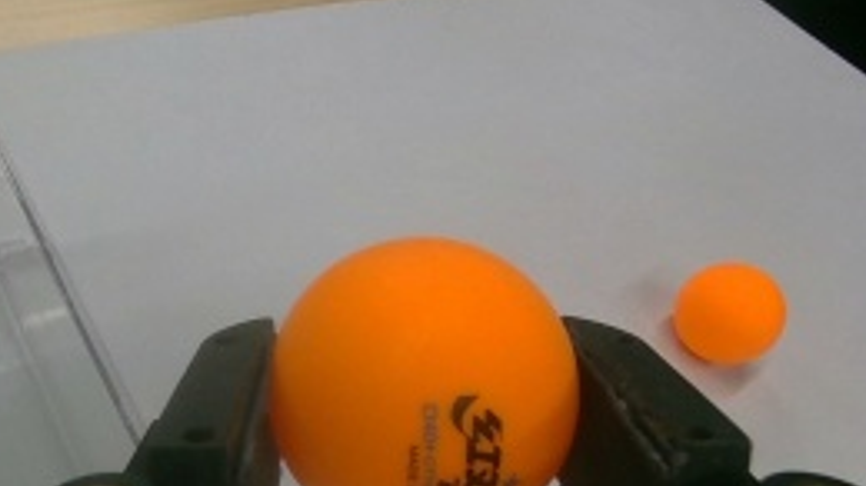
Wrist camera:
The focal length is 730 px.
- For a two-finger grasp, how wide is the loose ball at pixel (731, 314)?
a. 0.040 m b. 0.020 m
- a
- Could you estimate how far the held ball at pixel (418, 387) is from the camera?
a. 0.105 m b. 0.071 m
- b
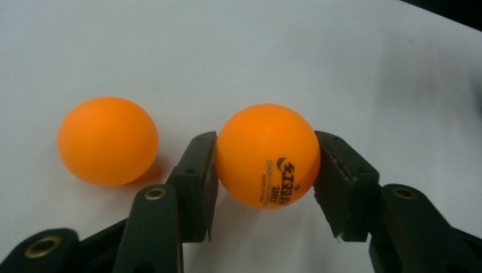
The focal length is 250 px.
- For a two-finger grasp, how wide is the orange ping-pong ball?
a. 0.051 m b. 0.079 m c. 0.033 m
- c
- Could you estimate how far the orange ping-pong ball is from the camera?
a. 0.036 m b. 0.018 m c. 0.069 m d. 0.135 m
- c
